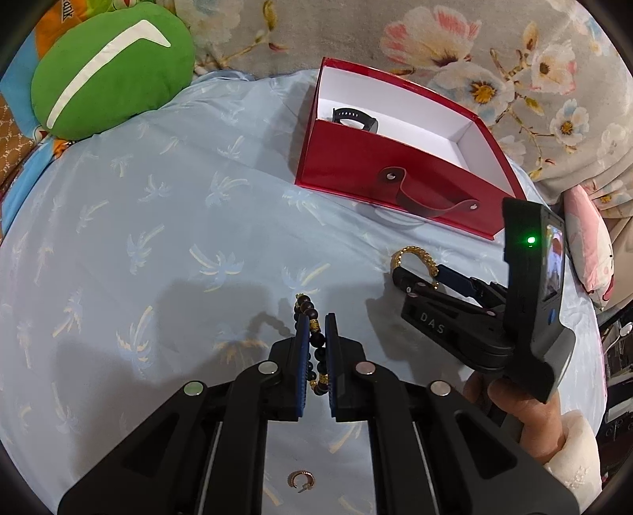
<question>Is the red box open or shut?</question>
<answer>Open.</answer>
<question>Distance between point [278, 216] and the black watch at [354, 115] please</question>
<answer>That's roughly 23.5 cm.</answer>
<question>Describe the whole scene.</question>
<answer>A light blue sheet with a pale leaf-like pattern is spread out, with a red box, a beaded bracelet, a gold-coloured bracelet and a small ring-like piece on it. The black jaws of a gripper reach in around the beaded bracelet, while a hand on the right holds another black gripper device near the gold-coloured one. Behind them are floral fabric and a round green cushion with a white stripe.</answer>
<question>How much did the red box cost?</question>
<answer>Can't tell from the photo.</answer>
